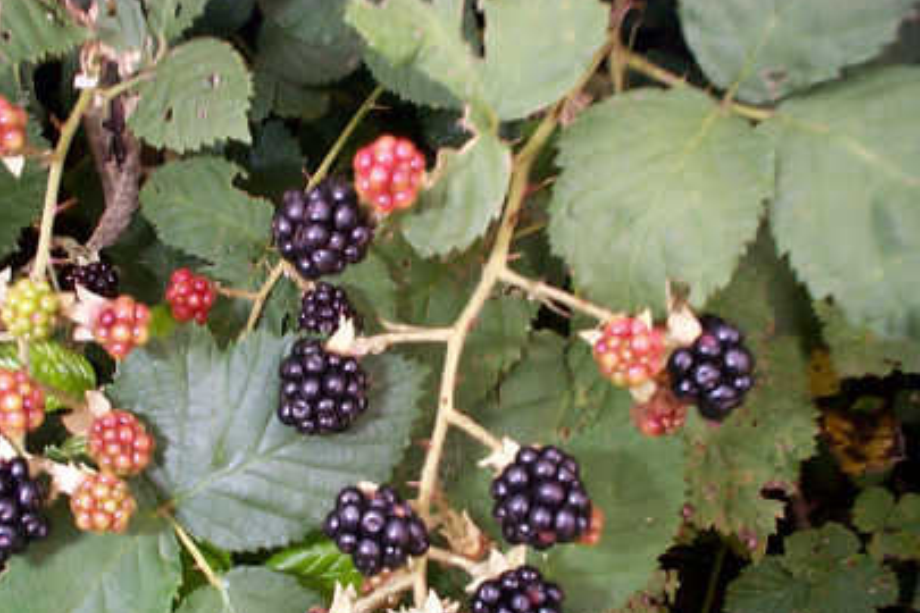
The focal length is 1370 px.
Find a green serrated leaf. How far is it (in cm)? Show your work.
Pixel: (251, 441)
Opposite edges: (114, 400), (396, 462)
Span in pixels = sqrt((396 - 114)**2 + (462 - 400)**2) = 289 px
True span ~ 5.9 cm
Depth = focal length * true span / span in pixels = 1370 * 5.9 / 289 = 28.0 cm
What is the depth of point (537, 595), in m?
0.250
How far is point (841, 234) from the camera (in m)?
0.254
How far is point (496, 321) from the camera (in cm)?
32.1
